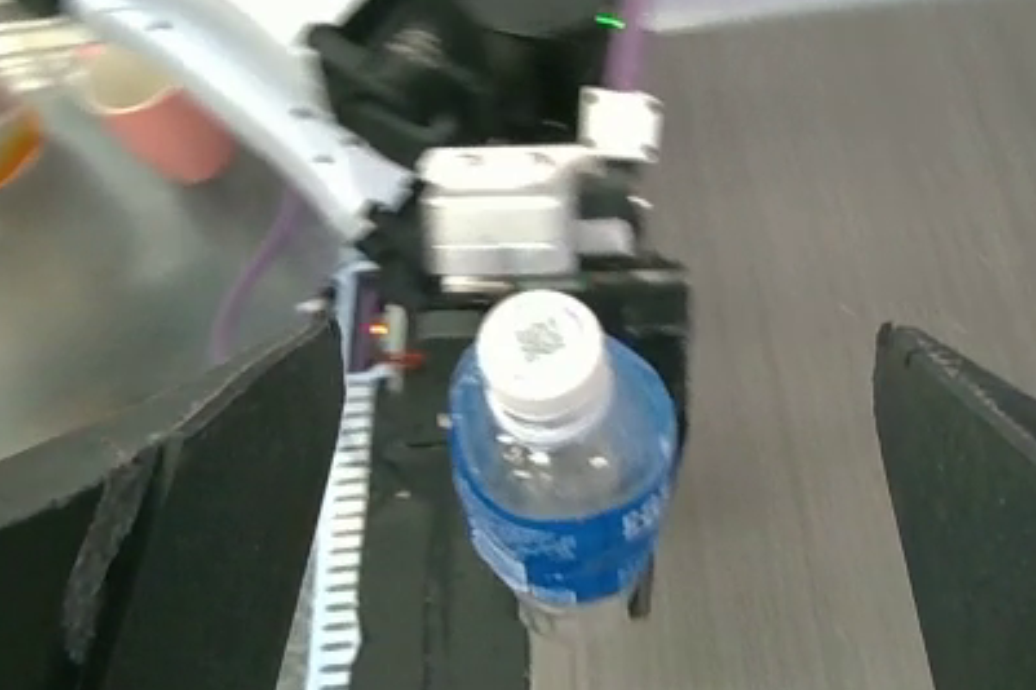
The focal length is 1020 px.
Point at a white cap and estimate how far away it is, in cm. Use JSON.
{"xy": [541, 347], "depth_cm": 23.5}
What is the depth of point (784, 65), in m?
0.791
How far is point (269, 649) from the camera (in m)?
0.119
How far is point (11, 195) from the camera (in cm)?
78.9
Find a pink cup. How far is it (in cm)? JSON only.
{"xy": [148, 115], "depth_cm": 69.5}
